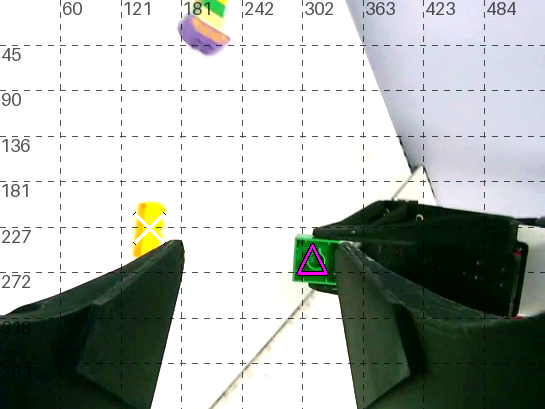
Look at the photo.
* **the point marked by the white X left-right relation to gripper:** left
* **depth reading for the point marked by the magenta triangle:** 233 millimetres
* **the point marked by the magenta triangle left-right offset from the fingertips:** 36 millimetres to the right
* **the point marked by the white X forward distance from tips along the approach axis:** 133 millimetres
